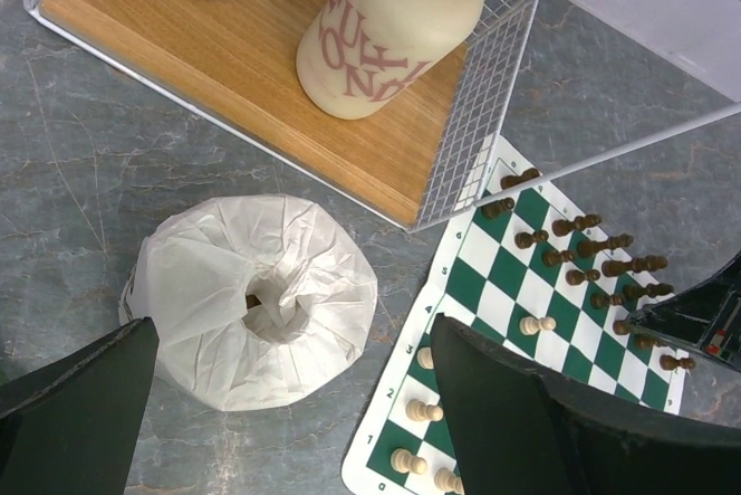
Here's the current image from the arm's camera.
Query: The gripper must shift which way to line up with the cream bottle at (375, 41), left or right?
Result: right
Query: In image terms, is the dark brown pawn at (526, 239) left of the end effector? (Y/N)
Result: N
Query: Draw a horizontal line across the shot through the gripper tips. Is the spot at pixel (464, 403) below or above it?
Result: below
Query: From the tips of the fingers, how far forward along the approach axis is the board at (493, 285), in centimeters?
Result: 17.3 cm
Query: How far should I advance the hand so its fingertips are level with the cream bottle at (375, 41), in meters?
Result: 0.197 m
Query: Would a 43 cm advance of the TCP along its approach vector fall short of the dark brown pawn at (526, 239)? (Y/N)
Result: N
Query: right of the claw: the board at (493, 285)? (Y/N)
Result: Y
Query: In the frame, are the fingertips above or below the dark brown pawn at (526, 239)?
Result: below
